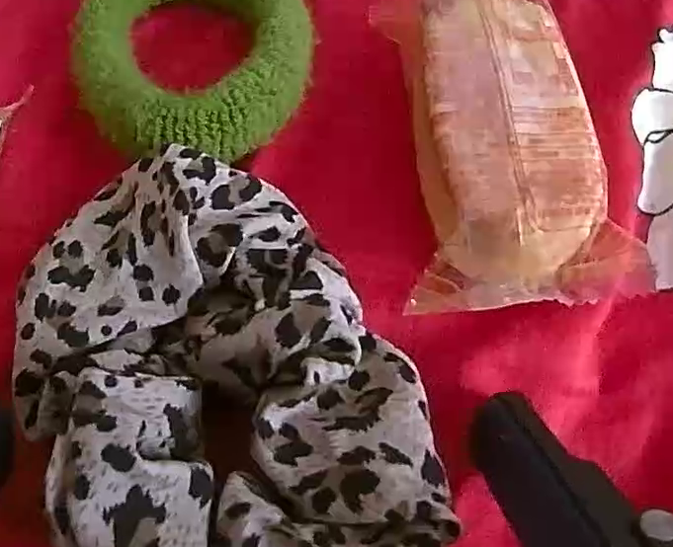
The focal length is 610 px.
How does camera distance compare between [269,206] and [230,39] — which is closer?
[269,206]

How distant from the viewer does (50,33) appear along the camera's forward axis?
0.552 feet

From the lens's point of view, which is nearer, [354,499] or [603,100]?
[354,499]

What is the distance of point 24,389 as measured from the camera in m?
0.11

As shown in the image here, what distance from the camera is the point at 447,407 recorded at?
0.12 meters

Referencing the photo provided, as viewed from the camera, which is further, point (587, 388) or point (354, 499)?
point (587, 388)

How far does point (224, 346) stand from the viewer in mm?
107

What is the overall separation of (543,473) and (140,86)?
119 millimetres

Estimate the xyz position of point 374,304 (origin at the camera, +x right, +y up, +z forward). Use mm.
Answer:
(8, -7, 133)

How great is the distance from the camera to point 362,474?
0.09 meters

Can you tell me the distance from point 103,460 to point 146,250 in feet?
0.16

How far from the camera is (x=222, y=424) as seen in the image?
10.8 cm

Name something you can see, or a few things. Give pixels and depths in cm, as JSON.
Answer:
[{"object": "leopard-print scrunchie", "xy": [223, 409], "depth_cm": 11.0}, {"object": "green scrunchie", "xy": [194, 53], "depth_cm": 16.3}]

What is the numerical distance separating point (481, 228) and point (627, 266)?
1.79 inches

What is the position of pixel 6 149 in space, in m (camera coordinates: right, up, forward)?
(-0.091, 0.034, 0.148)

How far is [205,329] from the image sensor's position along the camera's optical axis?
11.0 centimetres

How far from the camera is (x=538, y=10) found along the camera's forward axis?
145 mm

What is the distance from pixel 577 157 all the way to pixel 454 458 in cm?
6.9
